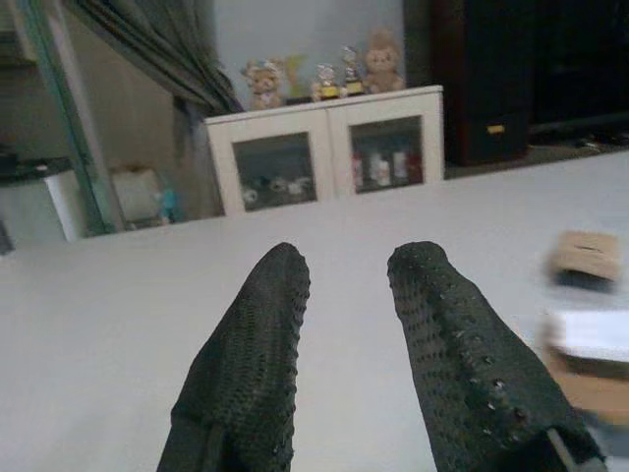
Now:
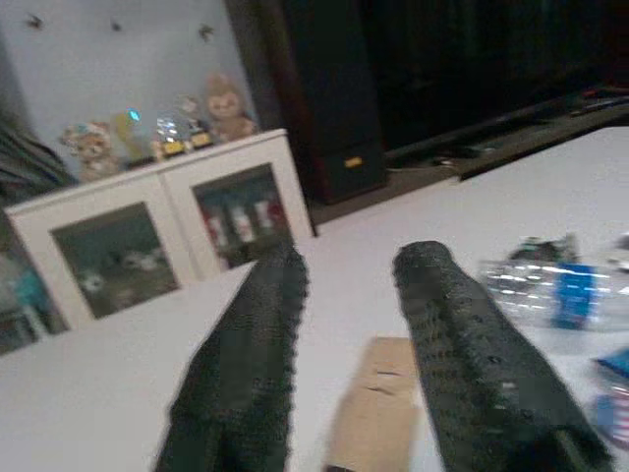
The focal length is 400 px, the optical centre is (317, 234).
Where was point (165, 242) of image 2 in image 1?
[315, 168]
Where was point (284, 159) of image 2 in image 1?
[435, 114]
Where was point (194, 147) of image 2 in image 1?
[347, 93]
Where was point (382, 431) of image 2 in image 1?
[598, 272]
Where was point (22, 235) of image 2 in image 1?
[212, 142]
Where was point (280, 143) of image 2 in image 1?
[434, 98]
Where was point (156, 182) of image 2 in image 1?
[322, 116]
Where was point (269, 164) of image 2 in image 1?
[420, 117]
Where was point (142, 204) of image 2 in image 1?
[303, 133]
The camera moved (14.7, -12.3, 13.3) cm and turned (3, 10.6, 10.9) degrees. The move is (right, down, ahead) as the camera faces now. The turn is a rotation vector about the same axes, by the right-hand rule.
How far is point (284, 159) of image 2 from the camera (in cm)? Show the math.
In image 1: (435, 114)
Lens distortion: small
Without the rotation = (435, 114) rotated by (-3, -10.6, -10.9) degrees = (336, 127)
Disparity in x = 336 − 284 = 52 px
Pixels from centre = 336 − 317 = 19 px
Depth = (focal length × move right − pixels from centre × move ahead) / disparity = (400 × 14.7 − 19 × 13.3) / 52 = (5880 − 252.7) / 52 = 5627.3 / 52 = 108.2 cm
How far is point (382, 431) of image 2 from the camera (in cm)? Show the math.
In image 1: (598, 272)
Lens distortion: small
Without the rotation = (598, 272) rotated by (-3, -10.6, -10.9) degrees = (504, 246)
Disparity in y = 246 − 431 = -185 px
Pixels from centre = 246 − 234 = 12 px
Depth = (focal length × move down − pixels from centre × move ahead) / disparity = (400 × (-12.3) − 12 × 13.3) / (-185) = (-4920 − 159.6) / (-185) = -5079.6 / (-185) = 27.5 cm
